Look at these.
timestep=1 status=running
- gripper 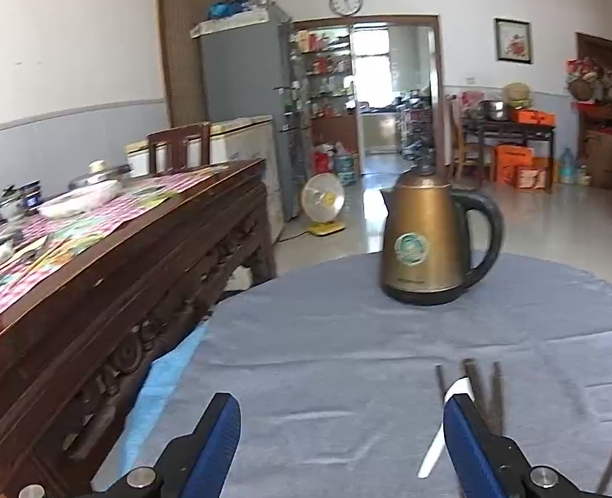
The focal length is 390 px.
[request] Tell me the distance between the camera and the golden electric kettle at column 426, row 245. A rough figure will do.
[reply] The depth is 0.61 m.
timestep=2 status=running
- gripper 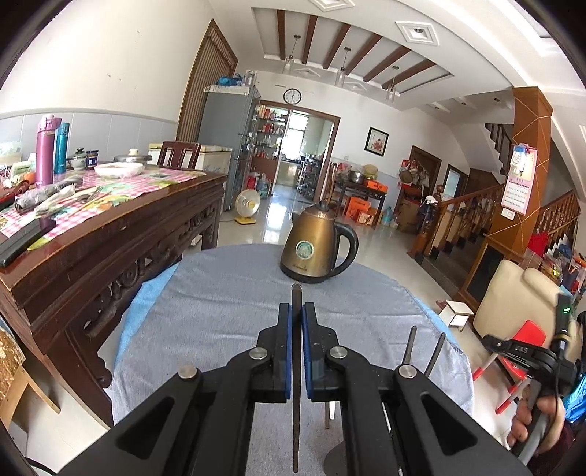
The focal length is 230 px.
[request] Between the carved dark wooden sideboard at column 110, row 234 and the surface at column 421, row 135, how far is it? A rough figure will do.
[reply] About 5.81 m.
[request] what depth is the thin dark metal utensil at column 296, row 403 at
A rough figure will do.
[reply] Estimated at 0.11 m.
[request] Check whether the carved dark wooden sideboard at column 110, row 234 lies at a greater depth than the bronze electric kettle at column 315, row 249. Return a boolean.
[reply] false
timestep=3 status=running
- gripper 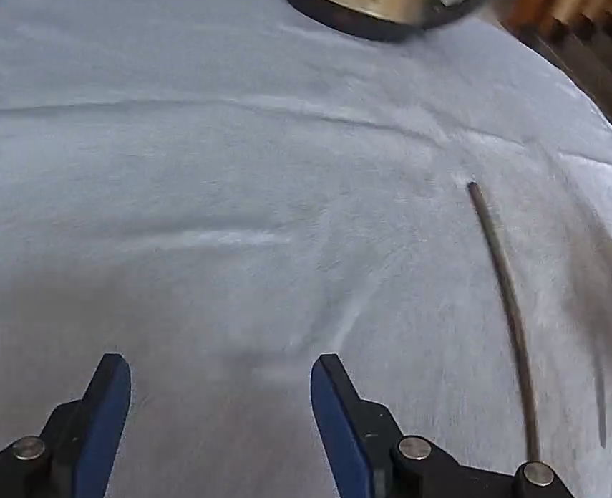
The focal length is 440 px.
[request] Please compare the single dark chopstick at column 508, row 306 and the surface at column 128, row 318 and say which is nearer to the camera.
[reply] I'd say the surface at column 128, row 318.
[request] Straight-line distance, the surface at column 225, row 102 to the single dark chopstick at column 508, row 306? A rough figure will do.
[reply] ~0.22 m
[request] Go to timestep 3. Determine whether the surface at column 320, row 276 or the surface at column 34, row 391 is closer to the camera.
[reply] The surface at column 34, row 391 is nearer the lens.
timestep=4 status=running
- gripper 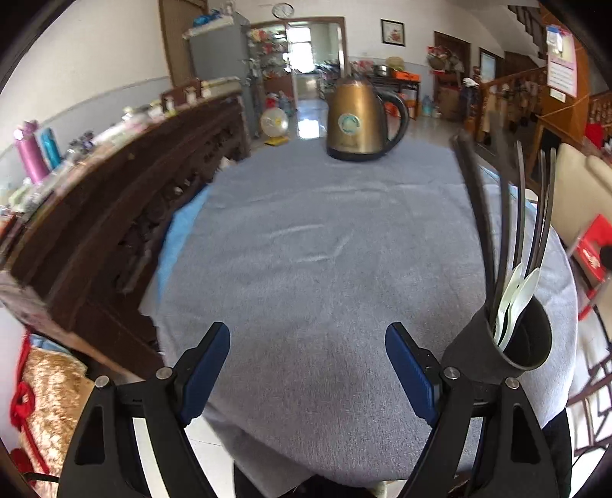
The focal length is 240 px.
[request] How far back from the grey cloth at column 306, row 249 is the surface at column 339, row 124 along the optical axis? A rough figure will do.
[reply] Close to 0.15 m.
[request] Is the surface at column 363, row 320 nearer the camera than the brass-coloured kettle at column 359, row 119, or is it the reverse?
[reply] That's the surface at column 363, row 320.
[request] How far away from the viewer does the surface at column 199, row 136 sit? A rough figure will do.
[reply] It's 0.50 m away.
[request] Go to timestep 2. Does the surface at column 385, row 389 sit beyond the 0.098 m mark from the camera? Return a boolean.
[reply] false
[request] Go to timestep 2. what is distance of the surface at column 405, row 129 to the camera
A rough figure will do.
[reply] Somewhere near 4.13 m.
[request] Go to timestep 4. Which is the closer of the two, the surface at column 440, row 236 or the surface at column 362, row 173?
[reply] Closer: the surface at column 440, row 236
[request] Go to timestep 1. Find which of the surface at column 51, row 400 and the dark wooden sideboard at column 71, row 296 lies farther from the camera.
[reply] That's the dark wooden sideboard at column 71, row 296.
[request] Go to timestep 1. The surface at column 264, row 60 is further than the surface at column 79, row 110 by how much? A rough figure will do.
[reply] About 1.22 m further away.
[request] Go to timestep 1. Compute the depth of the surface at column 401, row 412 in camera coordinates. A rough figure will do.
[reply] Estimated at 0.42 m.
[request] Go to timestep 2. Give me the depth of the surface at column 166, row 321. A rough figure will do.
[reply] Its depth is about 0.38 m.
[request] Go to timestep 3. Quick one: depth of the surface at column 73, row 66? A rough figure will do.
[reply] The surface at column 73, row 66 sits about 0.25 m away.
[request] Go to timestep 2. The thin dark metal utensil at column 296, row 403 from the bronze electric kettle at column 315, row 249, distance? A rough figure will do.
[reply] The distance is about 0.53 m.
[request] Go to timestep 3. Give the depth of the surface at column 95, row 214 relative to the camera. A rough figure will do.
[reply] 0.19 m.
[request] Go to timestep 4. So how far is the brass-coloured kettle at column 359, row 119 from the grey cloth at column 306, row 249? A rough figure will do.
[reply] About 0.36 m.
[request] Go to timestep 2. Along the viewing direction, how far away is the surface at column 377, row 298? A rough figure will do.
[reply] Approximately 0.66 m.
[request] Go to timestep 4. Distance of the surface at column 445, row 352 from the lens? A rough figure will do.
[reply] 0.21 m or so.
